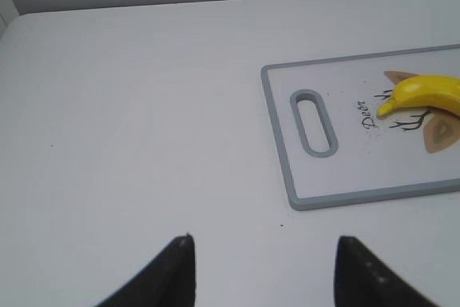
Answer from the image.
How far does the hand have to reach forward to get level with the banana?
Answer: 33.1 cm
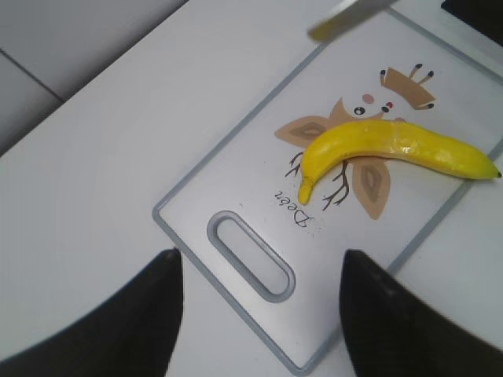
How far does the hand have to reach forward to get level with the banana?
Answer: 26.2 cm
